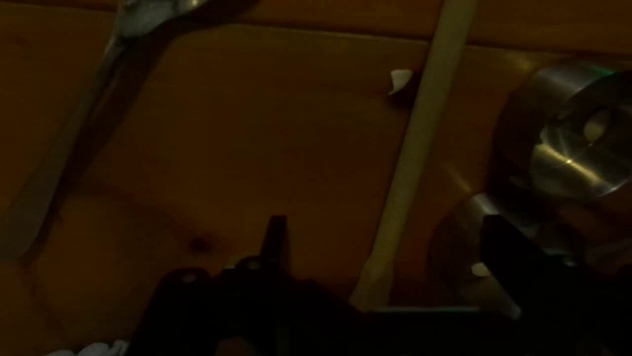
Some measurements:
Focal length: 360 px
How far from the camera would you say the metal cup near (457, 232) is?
That's 19.3 centimetres.

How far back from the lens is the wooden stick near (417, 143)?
Roughly 16.9 centimetres from the viewpoint.

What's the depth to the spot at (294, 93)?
14.8 centimetres from the camera.

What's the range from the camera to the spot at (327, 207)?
18.1 centimetres from the camera.

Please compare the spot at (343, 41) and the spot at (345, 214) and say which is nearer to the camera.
The nearer one is the spot at (343, 41).

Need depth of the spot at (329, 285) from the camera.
The spot at (329, 285) sits about 20.9 centimetres away.

